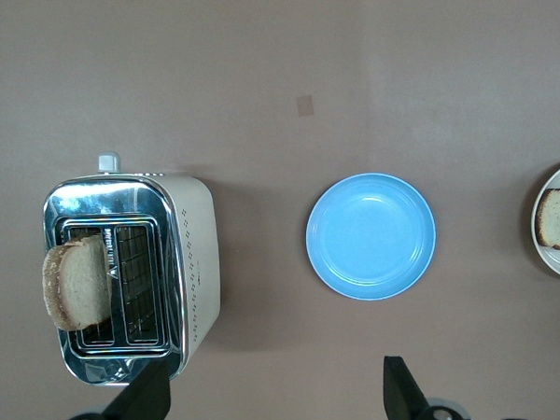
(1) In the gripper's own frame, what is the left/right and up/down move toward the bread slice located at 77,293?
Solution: 23.0 centimetres to the left; 2.7 centimetres down.
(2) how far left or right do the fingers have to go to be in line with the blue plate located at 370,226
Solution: 11.7 centimetres to the right.
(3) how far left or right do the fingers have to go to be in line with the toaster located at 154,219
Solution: 15.2 centimetres to the left.
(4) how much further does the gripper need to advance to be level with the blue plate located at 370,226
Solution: Approximately 41.0 centimetres.
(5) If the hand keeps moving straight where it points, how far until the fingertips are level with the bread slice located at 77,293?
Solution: Approximately 21.8 centimetres.
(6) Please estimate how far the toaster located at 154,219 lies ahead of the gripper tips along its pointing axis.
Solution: Approximately 23.7 centimetres.
